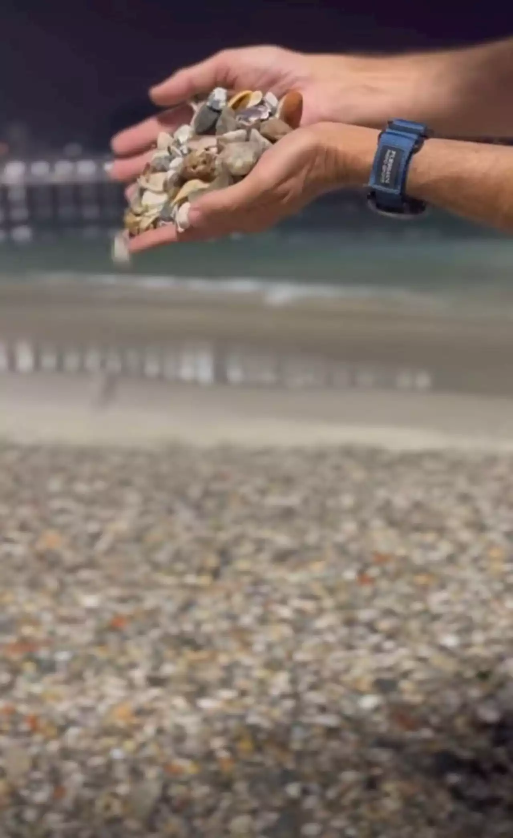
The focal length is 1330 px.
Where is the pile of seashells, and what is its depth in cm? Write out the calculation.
Pixel: (205, 156)
Edges: (113, 250), (296, 90)
Apparent size = sqrt((296 - 113)**2 + (250 - 90)**2) = 243 px
Actual size ~ 16.0 cm
Distance from the camera = focal length * actual size / apparent size = 1330 * 16.0 / 243 = 87.6 cm
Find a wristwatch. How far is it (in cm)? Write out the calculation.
Pixel: (396, 169)
Edges: (389, 216), (402, 119)
Apparent size = sqrt((402 - 389)**2 + (216 - 119)**2) = 98 px
Actual size ~ 5.7 cm
Distance from the camera = focal length * actual size / apparent size = 1330 * 5.7 / 98 = 77.4 cm
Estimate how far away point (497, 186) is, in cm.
73.7
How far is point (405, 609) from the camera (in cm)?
104.4
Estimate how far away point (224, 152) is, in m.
0.854
